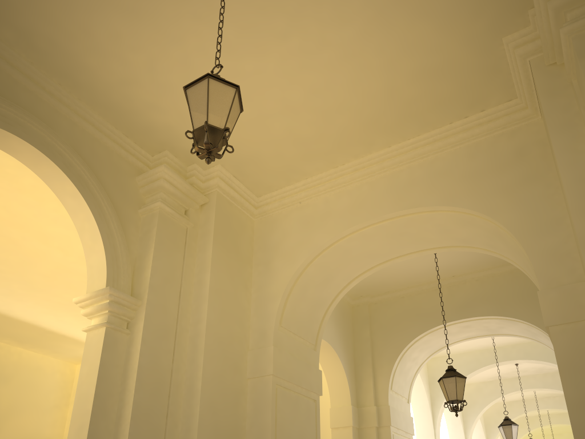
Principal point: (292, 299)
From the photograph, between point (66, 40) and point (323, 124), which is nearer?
point (66, 40)

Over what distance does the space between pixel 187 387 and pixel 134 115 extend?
3.68 m

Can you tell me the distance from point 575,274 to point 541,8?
269 cm

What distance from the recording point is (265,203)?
8.29 metres

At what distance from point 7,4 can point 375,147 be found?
15.5 feet

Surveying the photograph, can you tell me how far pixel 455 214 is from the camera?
6.75 m

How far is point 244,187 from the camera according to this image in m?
8.04

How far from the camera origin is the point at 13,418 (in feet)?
49.3

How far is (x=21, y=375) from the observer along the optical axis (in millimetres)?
15531

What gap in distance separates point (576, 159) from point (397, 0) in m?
2.44

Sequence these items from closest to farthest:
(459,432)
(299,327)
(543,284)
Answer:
(543,284), (299,327), (459,432)

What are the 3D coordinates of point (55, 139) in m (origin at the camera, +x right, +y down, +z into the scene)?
(-2.88, -1.94, 6.07)

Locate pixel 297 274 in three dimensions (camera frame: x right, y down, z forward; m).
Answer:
(0.08, -0.38, 7.67)

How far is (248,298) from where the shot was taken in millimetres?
7805

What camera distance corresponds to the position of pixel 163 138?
7082 millimetres

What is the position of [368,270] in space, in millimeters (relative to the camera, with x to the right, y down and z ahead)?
(1289, -495, 8458)

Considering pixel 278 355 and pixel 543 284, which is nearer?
pixel 543 284

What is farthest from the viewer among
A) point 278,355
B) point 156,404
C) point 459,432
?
point 459,432

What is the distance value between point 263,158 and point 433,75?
8.61 feet

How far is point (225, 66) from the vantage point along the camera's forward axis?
5964 millimetres

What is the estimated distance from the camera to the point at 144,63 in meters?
5.94

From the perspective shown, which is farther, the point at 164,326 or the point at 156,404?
the point at 164,326

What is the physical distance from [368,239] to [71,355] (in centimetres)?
1234
